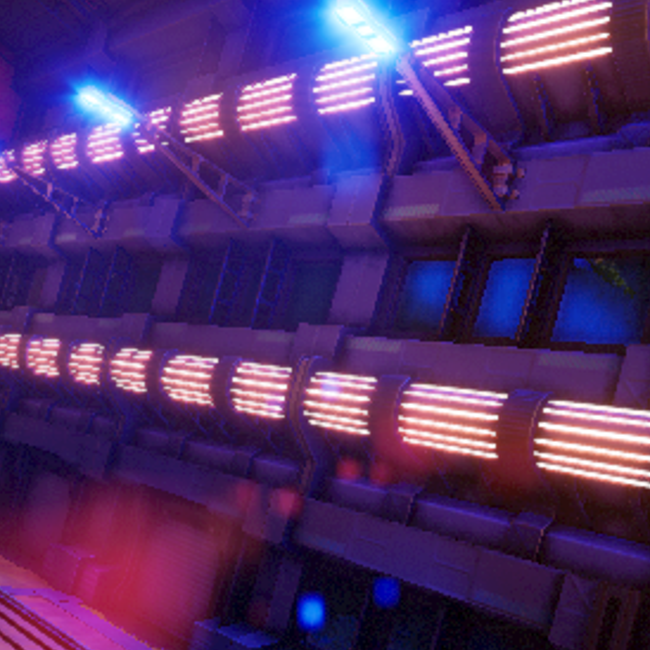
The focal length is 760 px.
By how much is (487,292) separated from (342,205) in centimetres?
264

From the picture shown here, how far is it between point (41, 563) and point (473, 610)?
10645mm

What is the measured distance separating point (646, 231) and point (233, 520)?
6795mm

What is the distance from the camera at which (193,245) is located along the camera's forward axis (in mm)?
14941

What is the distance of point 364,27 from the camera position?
8.10 m

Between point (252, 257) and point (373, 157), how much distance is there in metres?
2.83

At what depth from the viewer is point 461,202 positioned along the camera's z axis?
1042cm

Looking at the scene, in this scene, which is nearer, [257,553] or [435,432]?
[435,432]

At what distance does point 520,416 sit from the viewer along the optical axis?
7936 millimetres

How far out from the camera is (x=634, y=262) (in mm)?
9251

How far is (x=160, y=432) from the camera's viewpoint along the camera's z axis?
13.8 metres

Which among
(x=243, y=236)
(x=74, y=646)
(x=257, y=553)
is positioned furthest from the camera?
(x=243, y=236)

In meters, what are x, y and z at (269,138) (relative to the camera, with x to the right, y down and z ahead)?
(-0.94, -2.96, 13.72)

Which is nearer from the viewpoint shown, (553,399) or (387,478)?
(553,399)

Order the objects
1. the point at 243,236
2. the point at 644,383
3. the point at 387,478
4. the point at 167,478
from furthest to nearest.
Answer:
the point at 243,236 > the point at 167,478 > the point at 387,478 > the point at 644,383

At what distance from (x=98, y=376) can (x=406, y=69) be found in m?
8.23

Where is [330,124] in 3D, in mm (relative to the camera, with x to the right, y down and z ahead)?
(90, -2936, 12656)

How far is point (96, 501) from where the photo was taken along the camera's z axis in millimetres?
14781

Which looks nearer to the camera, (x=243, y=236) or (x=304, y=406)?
(x=304, y=406)

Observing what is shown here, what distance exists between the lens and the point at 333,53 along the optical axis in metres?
13.4

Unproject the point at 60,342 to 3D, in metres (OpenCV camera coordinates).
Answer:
(-5.39, 0.48, 15.72)

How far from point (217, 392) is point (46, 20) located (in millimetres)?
13490

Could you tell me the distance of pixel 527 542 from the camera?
26.9ft
